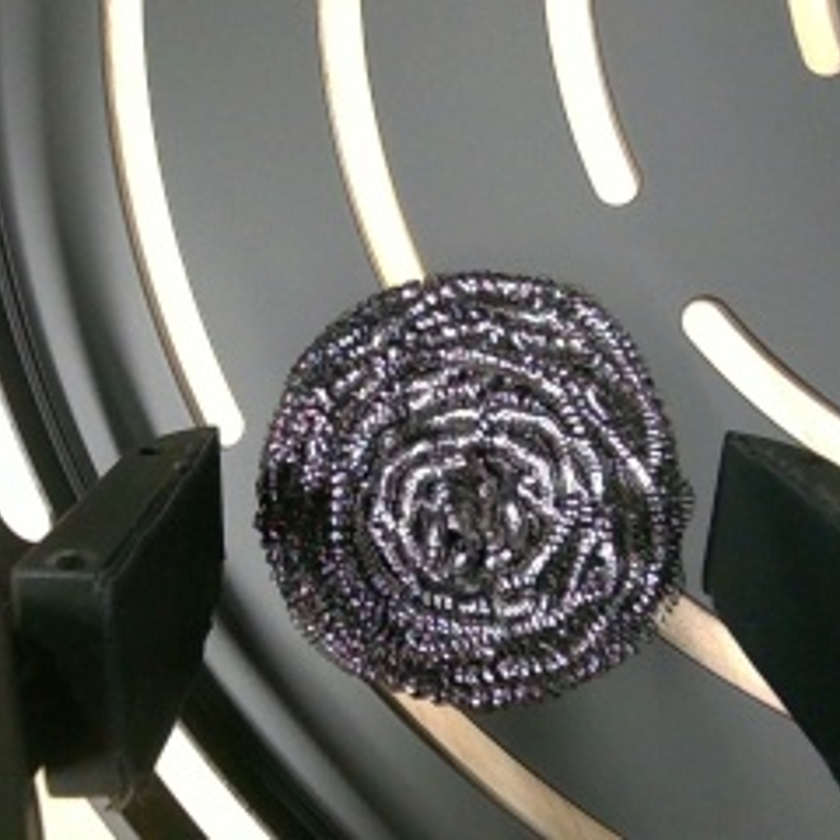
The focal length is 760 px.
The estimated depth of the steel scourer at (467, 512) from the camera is 9.5 cm.
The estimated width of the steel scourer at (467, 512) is 5.3 cm.
